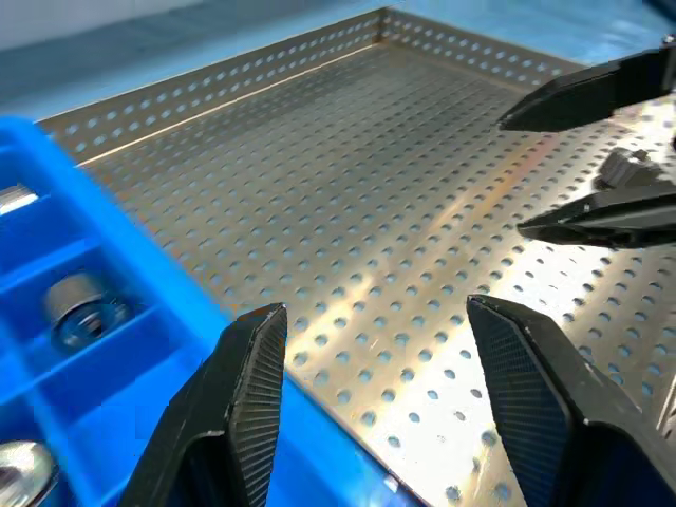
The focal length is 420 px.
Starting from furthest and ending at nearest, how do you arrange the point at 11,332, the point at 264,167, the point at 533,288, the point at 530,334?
the point at 264,167
the point at 533,288
the point at 11,332
the point at 530,334

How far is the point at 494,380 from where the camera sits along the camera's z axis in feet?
0.298

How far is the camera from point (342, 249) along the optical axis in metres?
0.273

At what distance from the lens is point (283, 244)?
0.274 meters

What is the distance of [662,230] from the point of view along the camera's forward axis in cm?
16.6

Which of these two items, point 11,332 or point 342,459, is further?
point 11,332

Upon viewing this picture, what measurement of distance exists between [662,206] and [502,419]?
0.459 ft

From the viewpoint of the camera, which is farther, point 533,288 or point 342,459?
point 533,288

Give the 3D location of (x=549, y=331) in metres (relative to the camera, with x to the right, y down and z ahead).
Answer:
(0.040, 0.014, 0.078)

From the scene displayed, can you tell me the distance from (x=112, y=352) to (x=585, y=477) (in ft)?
0.583

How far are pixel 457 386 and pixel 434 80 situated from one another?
35.7cm

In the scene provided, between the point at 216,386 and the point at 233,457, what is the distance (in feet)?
0.039

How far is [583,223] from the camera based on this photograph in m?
0.187

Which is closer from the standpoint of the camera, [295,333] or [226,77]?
[295,333]

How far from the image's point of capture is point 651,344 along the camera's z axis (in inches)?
9.05

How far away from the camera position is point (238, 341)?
0.264ft

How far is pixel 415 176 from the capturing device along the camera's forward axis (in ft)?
1.077

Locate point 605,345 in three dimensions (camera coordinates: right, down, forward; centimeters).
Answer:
(14.8, 5.0, 22.8)

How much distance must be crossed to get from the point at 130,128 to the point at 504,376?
361 mm

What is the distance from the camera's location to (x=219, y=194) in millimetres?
307

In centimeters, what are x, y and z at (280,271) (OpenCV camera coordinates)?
(-3.6, 1.0, 25.7)

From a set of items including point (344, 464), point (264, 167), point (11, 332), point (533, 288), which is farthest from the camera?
point (264, 167)

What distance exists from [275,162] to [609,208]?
23.9 cm
